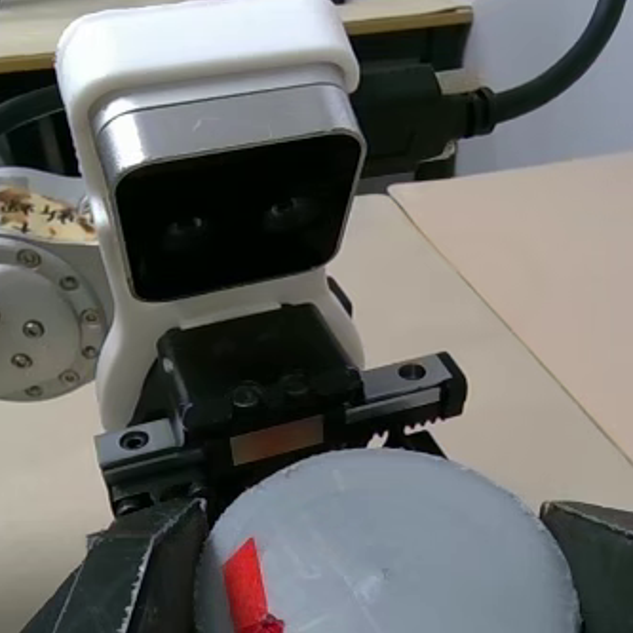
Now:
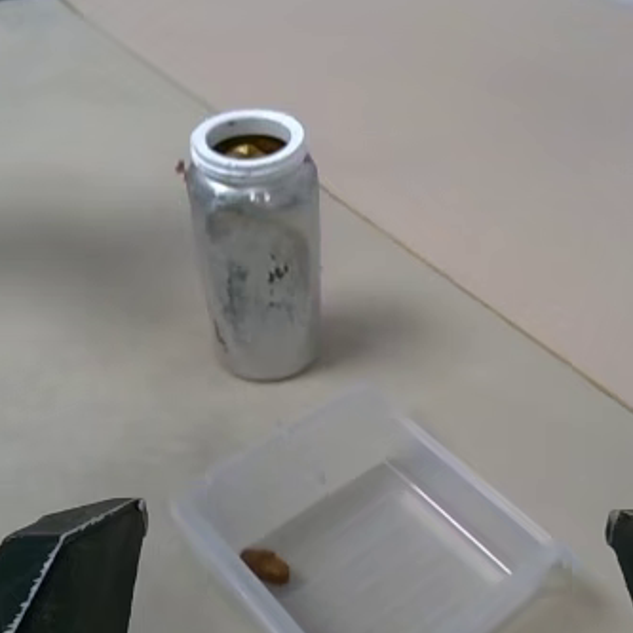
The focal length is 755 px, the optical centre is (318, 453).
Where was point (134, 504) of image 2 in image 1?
on the gripper
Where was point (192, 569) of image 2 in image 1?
out of view
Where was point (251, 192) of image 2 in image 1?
out of view
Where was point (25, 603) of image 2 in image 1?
on the gripper
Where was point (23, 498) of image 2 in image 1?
out of view
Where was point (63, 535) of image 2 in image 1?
on the gripper
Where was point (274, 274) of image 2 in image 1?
out of view
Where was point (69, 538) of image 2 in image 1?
on the gripper
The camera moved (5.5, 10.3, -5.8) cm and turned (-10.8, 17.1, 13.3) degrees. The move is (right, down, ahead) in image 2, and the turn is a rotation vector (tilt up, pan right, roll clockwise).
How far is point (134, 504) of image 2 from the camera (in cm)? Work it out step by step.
Same point in image 1: it moves with the camera, so can't triangulate
Estimated depth ~ 10.2 cm
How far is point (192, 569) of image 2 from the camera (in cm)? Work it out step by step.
Same point in image 1: out of view, so can't triangulate
Estimated depth ~ 27.9 cm
